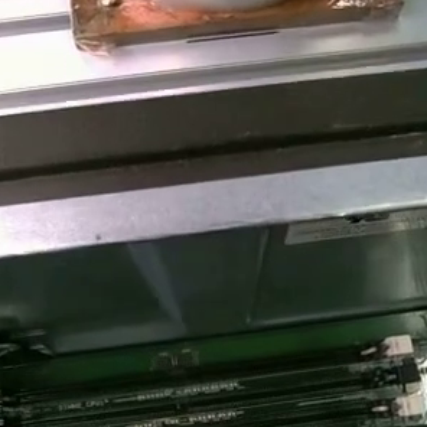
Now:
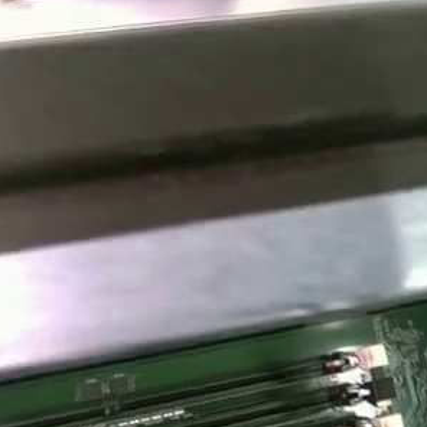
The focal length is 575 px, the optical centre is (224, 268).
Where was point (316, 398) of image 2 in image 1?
[351, 380]
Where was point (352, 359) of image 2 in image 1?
[383, 348]
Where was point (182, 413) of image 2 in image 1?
[236, 385]
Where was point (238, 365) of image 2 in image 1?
[285, 349]
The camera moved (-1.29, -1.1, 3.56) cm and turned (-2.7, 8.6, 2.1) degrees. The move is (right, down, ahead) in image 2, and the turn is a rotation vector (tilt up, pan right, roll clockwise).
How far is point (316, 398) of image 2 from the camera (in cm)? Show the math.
Same point in image 1: (351, 380)
Lens distortion: small
Corrected for the turn = (351, 380) rotated by (2.7, -8.6, -2.1) degrees = (266, 347)
Disparity in y = 347 - 398 = -51 px
Pixels from centre = 347 - 268 = 79 px
Depth = (focal length × move down - pixels from centre × move ahead) / disparity = (575 × (-1.1) - 79 × 3.56) / (-51) = (-632.5 - 281.24) / (-51) = -913.74 / (-51) = 17.9 cm
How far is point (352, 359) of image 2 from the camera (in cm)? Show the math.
Same point in image 1: (383, 348)
Lens distortion: small
Corrected for the turn = (383, 348) rotated by (2.7, -8.6, -2.1) degrees = (295, 314)
Disparity in x = 295 - 352 = -57 px
Pixels from centre = 295 - 224 = 71 px
Depth = (focal length × move right - pixels from centre × move ahead) / disparity = (575 × (-1.29) - 71 × 3.56) / (-57) = (-741.75 - 252.76) / (-57) = -994.51 / (-57) = 17.4 cm
